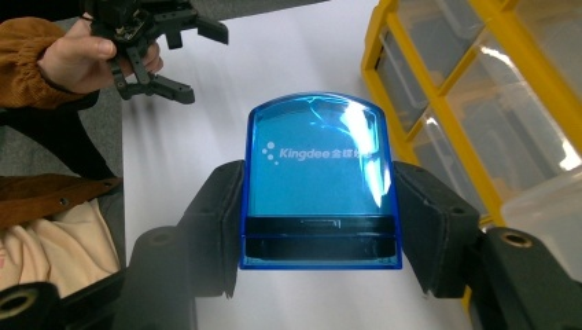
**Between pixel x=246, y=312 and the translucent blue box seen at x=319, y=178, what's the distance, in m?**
about 0.287 m

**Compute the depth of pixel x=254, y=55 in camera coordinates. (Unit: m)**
about 0.470 m

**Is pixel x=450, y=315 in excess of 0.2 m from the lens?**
yes

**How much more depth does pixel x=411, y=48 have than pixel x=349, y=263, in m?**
about 0.234 m

